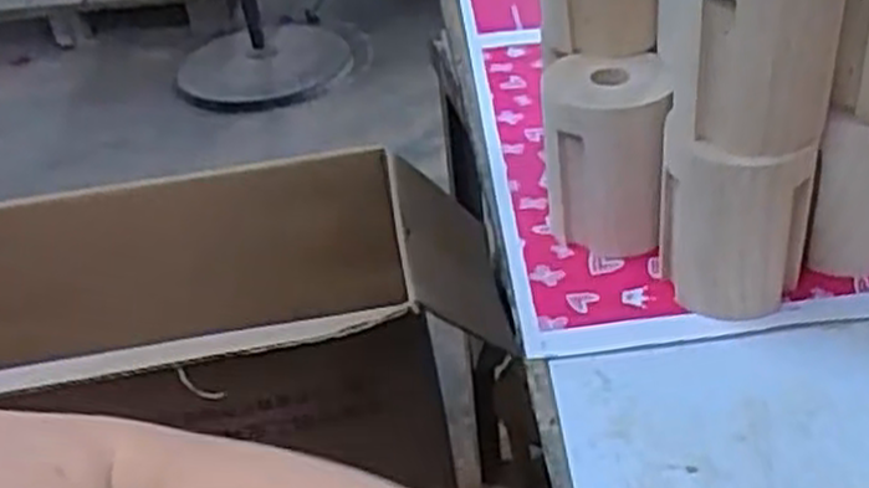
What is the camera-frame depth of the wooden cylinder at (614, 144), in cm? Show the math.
Edges: (605, 57), (609, 258)
Real size across the view ≈ 12.1 cm
Size in the image = sqrt((609 - 605)^2 + (258 - 57)^2) = 201 px
Focal length ≈ 990 px
Depth = focal length * real size / size in the image = 990 * 12.1 / 201 = 59.6 cm
